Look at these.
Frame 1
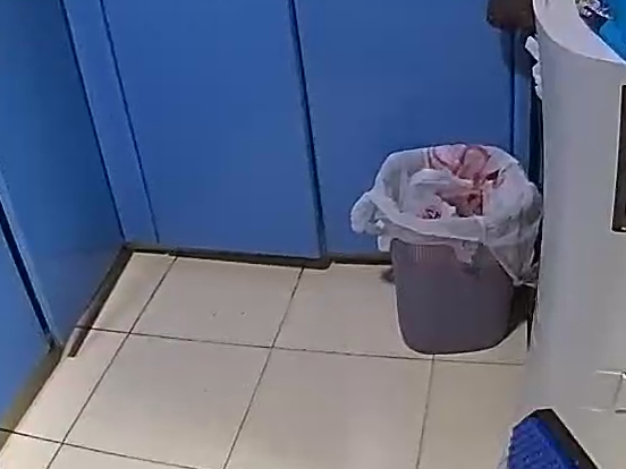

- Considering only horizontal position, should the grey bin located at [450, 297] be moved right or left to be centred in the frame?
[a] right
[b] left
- b
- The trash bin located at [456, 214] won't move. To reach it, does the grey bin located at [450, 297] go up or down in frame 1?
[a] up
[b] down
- a
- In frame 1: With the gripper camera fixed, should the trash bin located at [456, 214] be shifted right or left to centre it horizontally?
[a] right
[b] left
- b
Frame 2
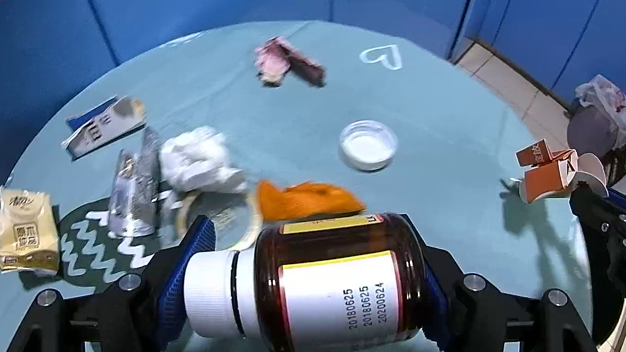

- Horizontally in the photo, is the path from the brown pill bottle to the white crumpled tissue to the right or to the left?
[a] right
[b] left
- b
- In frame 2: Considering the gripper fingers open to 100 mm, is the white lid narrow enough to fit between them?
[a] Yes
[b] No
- a
